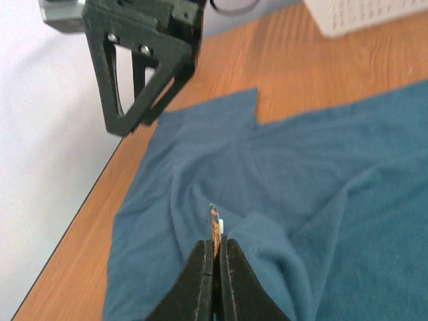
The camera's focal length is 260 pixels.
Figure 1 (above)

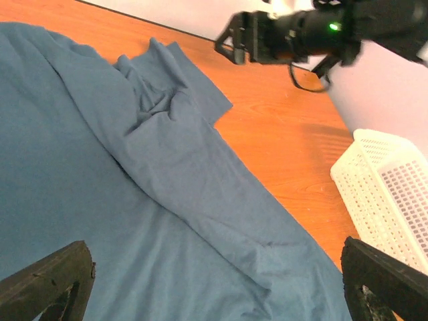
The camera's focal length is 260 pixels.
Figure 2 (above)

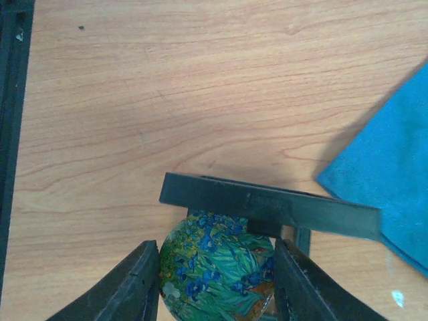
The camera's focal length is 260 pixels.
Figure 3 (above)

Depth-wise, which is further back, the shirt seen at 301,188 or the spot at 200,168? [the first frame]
The spot at 200,168

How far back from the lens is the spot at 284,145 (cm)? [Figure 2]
54.7cm

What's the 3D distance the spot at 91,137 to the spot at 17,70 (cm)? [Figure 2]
13.1cm

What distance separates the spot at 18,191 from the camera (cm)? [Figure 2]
27.2cm

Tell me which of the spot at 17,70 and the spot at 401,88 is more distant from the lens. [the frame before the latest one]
The spot at 401,88

